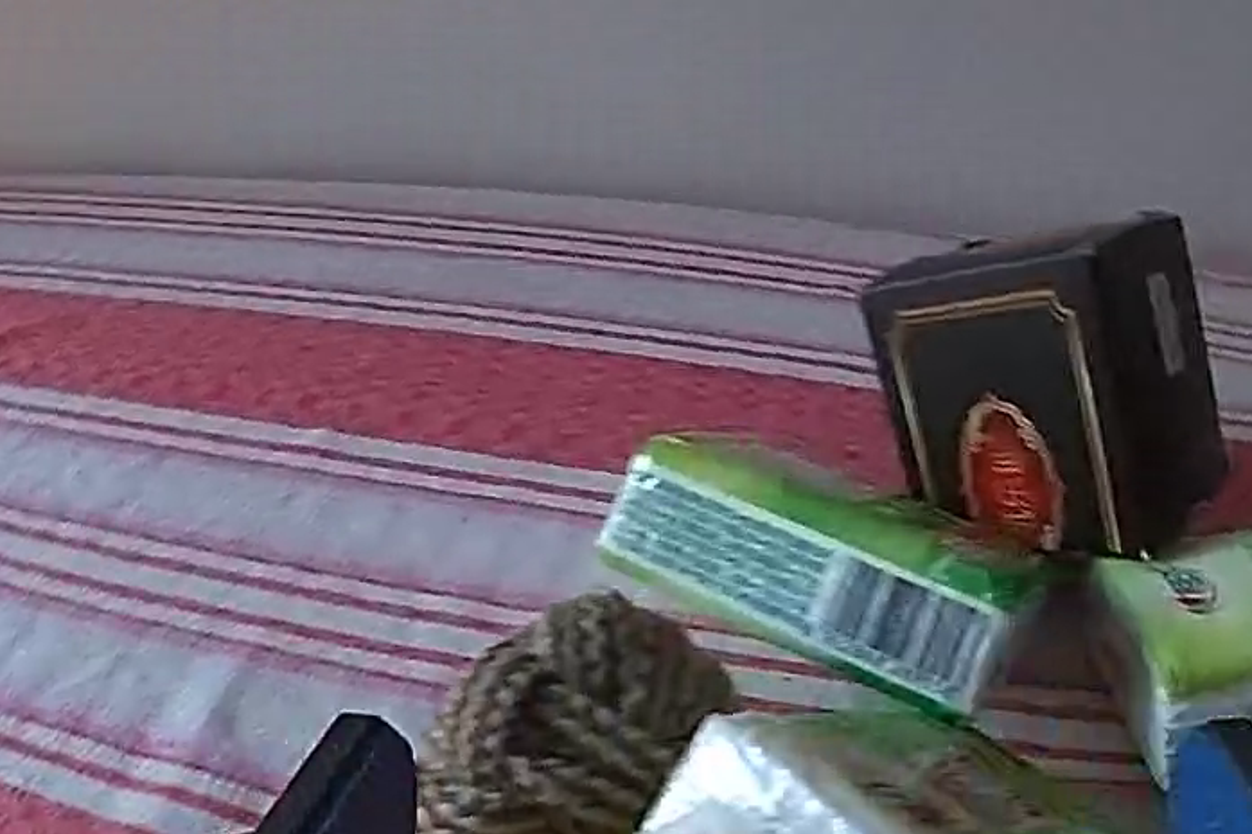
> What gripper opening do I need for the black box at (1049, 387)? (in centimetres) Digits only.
6.7
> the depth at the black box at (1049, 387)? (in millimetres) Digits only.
204
